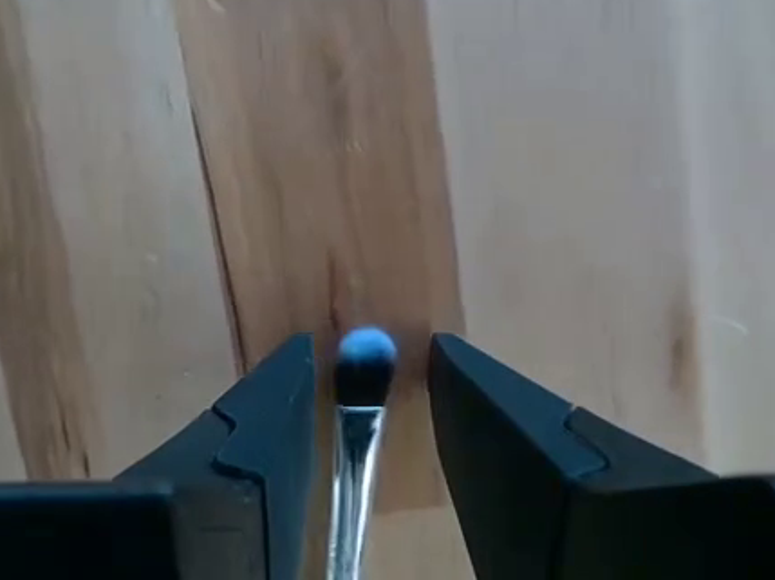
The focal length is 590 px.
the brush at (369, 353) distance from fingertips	0.1 in
